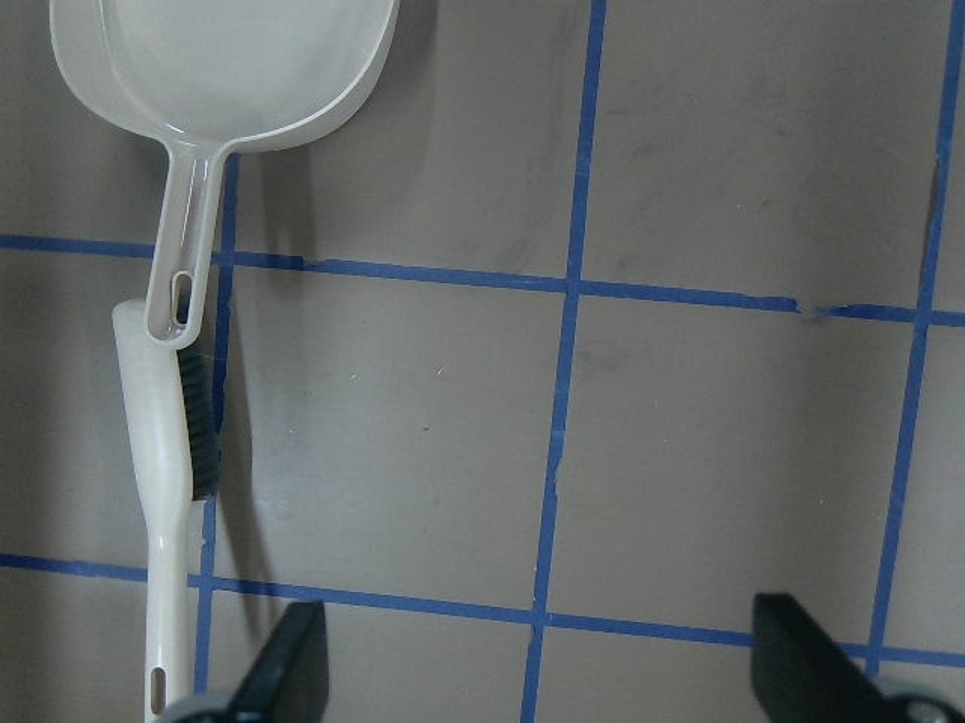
[request] Tell me the along-axis distance from the gripper's tips to the handle @ (196, 166). I need it in centimeters.
[reply] 27.8
[request] What vertical offset, in the gripper frame, lies between the handle @ (196, 166) and the gripper's approach axis (centimeters)?
[reply] 14.9 up
[request] What is the lateral distance, with direction, from the gripper tips to the handle @ (196, 166) (centimeters)?
[reply] 18.9 to the left
